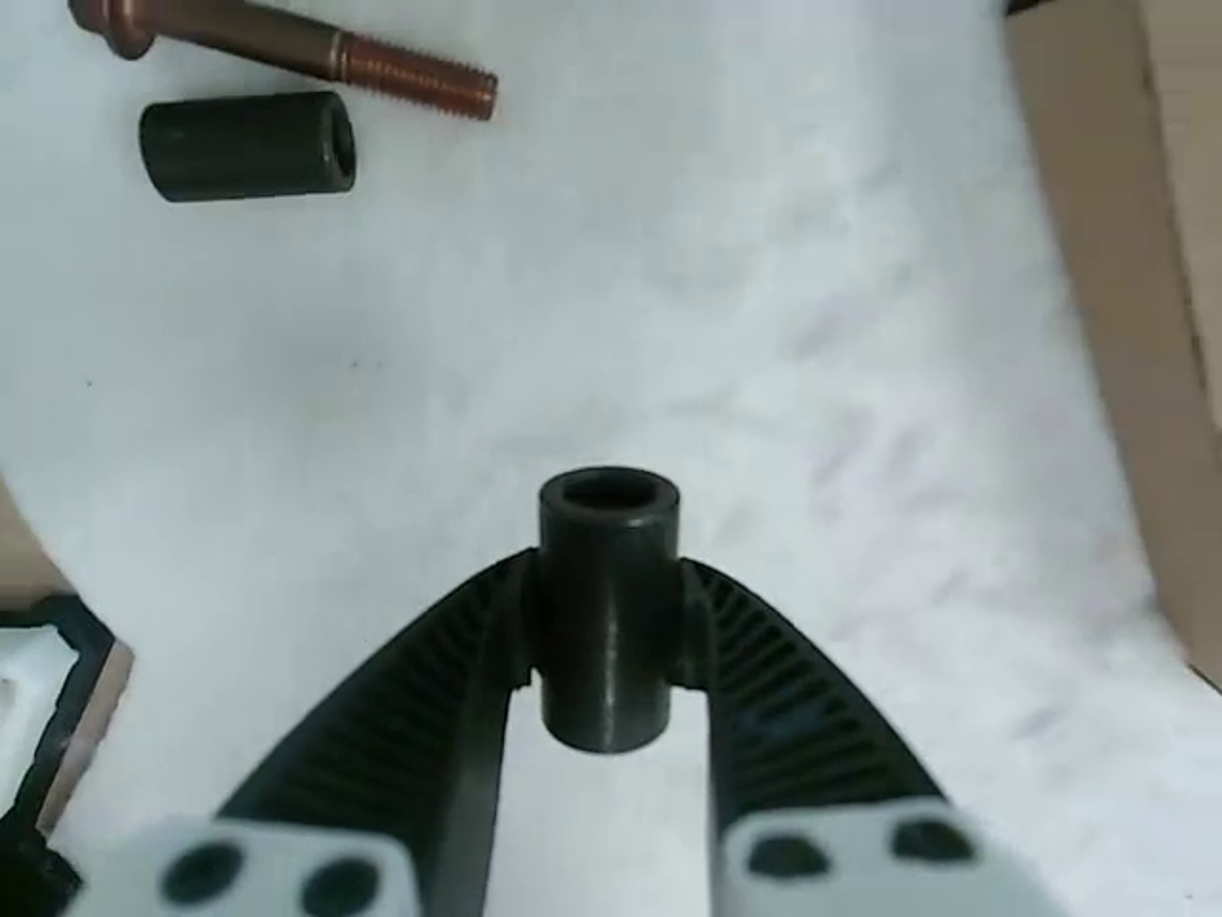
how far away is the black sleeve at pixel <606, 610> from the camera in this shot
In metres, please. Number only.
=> 0.119
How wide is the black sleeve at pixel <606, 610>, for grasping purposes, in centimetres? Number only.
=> 2.1
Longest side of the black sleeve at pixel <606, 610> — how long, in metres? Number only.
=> 0.042
